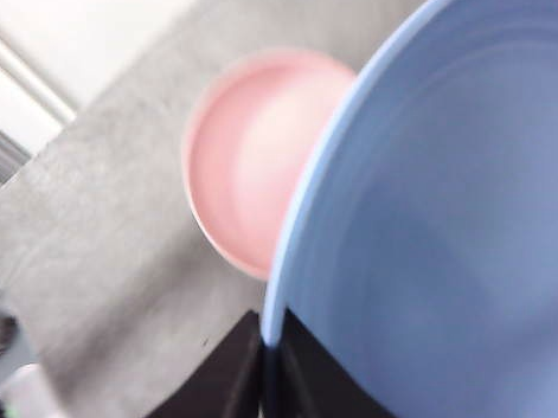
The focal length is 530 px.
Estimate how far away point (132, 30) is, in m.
1.418
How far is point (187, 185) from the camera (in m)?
0.470
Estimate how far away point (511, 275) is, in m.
0.135
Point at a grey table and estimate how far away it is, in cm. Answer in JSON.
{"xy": [114, 237], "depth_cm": 67.0}
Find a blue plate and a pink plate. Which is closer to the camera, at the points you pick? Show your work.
Blue plate: pixel (470, 261), depth ≈ 13.3 cm
Pink plate: pixel (251, 160), depth ≈ 50.6 cm
Compare the depths: 13.3 < 50.6
Closer to the camera: blue plate
